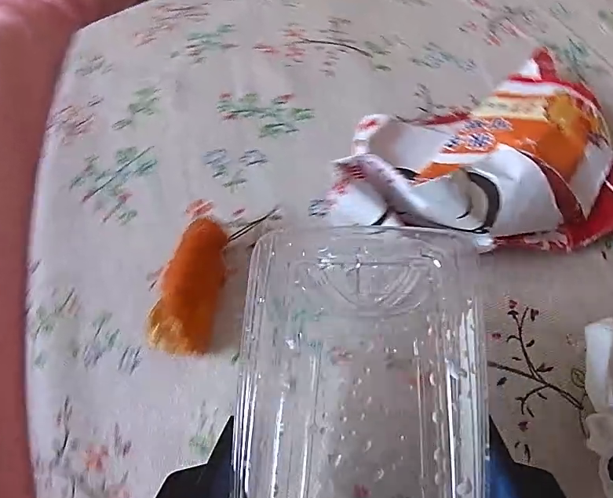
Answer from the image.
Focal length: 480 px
Less than 250 mm between the lens and the spot at 58,433?
A: No
B: Yes
B

Less than 94 mm between the lens and the spot at 172,190?
A: No
B: Yes
A

Less than 110 mm between the lens and the spot at 541,456?
A: No
B: Yes
A

Less than 600 mm between the lens and the spot at 405,20?
A: Yes
B: No
A

Less than 100 mm between the lens and the spot at 301,23?
A: Yes
B: No
B

Less than 300 mm between the lens and the spot at 118,390?
A: Yes
B: No
A

Along the viewing direction, how far away is the spot at 420,334?
A: 110 mm
B: 52 mm
A

